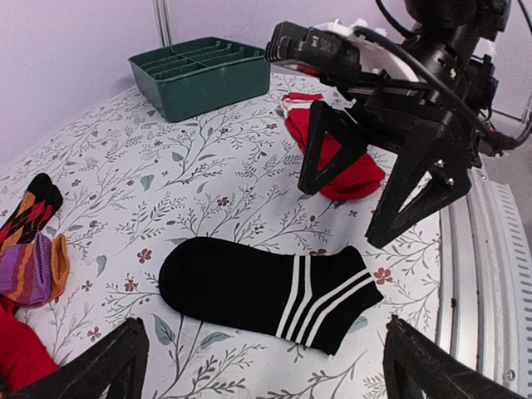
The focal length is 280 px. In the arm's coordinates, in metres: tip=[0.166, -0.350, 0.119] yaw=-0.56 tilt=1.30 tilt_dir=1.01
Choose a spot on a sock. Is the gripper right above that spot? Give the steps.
Sock: pixel (302, 299)
Going straight down, the gripper lands at: (267, 389)
Gap right in the picture ≈ 0.028 m
Gap up in the picture ≈ 0.072 m
Picture right, in the arm's axes = (cos(yaw), sin(yaw)) = (cos(-0.56), sin(-0.56)) = (0.847, -0.531)
Picture up, in the arm's axes = (-sin(yaw), cos(yaw)) = (0.531, 0.847)
Move = gap right × picture right + gap up × picture up = 0.028 × (0.847, -0.531) + 0.072 × (0.531, 0.847) = (0.062, 0.046) m
Goal = tip + move = (0.166, -0.350) + (0.062, 0.046) = (0.228, -0.304) m
Length of the move = √(0.062² + 0.046²) = 0.077 m
Lined up (within 0.02 m)? 0.077 ≥ 0.02, so no
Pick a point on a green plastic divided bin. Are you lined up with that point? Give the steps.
Green plastic divided bin: pixel (193, 78)
Going straight down, the gripper lands at: (267, 389)
Gap right in the picture ≈ -0.115 m
Gap up in the picture ≈ 0.412 m
Picture right, in the arm's axes = (cos(yaw), sin(yaw)) = (cos(-0.56), sin(-0.56)) = (0.847, -0.531)
Picture up, in the arm's axes = (-sin(yaw), cos(yaw)) = (0.531, 0.847)
Move = gap right × picture right + gap up × picture up = -0.115 × (0.847, -0.531) + 0.412 × (0.531, 0.847) = (0.121, 0.410) m
Goal = tip + move = (0.166, -0.350) + (0.121, 0.410) = (0.287, 0.060) m
Length of the move = √(0.121² + 0.410²) = 0.427 m
Lined up (within 0.02 m)? 0.427 ≥ 0.02, so no
